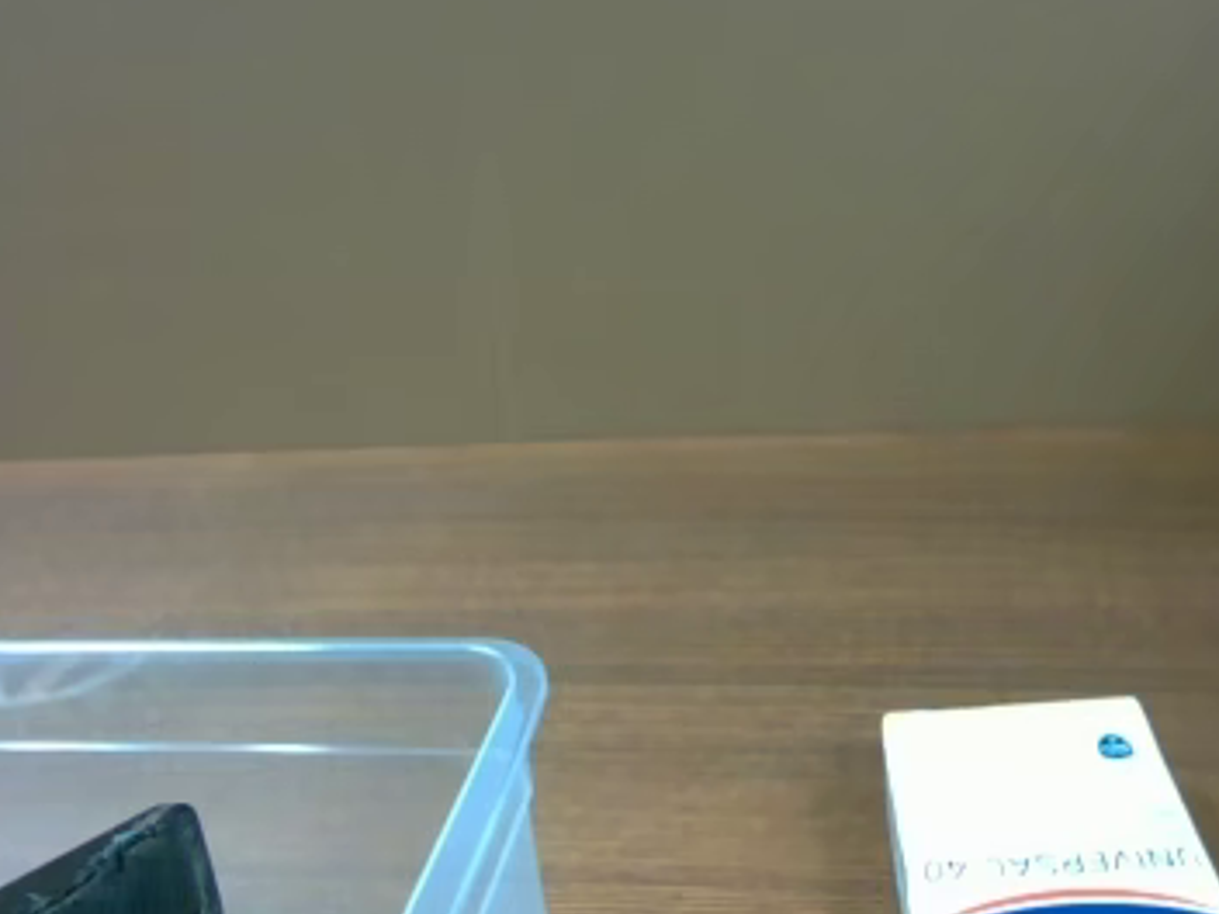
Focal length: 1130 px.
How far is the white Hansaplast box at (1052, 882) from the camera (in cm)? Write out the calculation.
Real span ~ 8.0 cm
Edges: (900, 901), (1209, 864)
Span in the image = sqrt((1209 - 900)**2 + (901 - 864)**2) = 311 px
Depth = focal length * real span / span in the image = 1130 * 8.0 / 311 = 29.1 cm
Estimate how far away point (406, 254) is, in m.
0.604
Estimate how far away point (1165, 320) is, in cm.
59.9
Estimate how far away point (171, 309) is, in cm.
62.6
